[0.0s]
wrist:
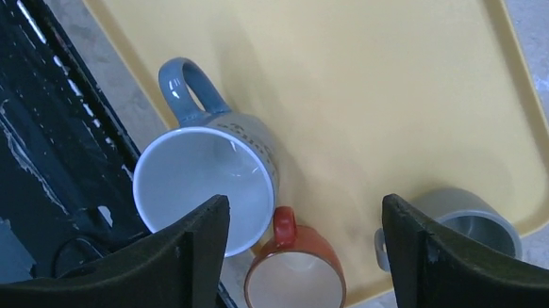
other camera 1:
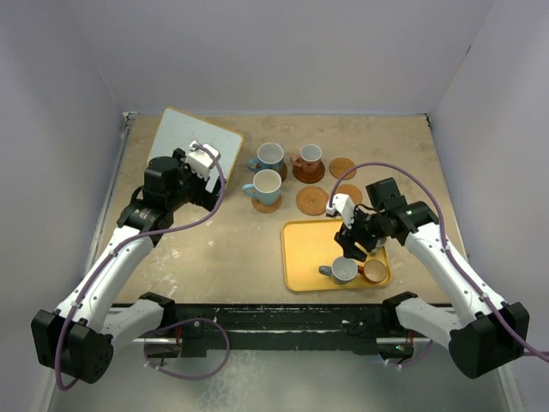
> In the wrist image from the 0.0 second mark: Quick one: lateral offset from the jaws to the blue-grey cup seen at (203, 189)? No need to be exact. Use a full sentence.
For the fingers to line up with the blue-grey cup seen at (203, 189), the hand should shift 6 centimeters to the left.
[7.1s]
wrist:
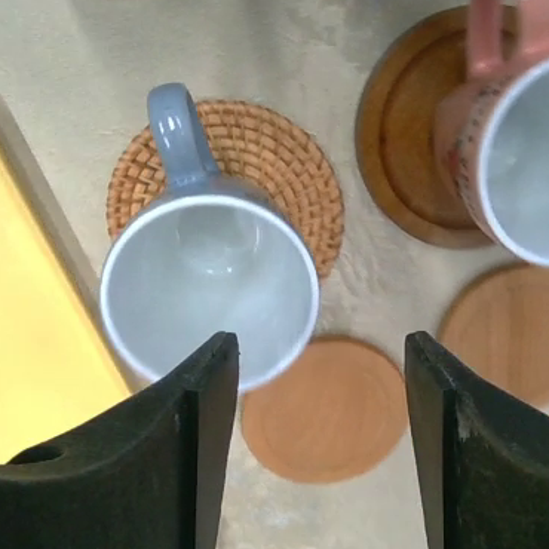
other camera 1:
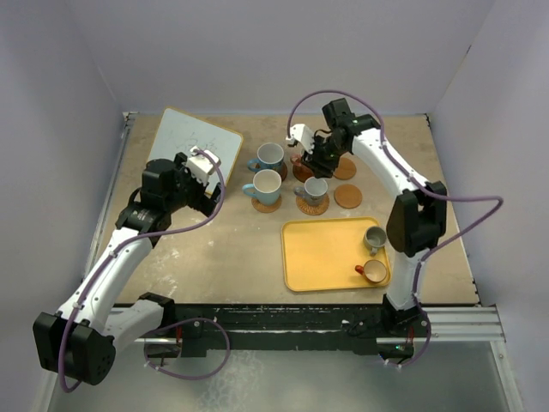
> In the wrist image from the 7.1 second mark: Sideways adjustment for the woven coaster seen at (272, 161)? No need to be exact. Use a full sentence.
The left-right offset of the woven coaster seen at (272, 161) with respect to the end effector is 2 centimeters to the left.
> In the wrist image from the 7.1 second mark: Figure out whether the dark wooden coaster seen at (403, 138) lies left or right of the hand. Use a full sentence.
To grasp the dark wooden coaster seen at (403, 138), the jaws have to slide right.
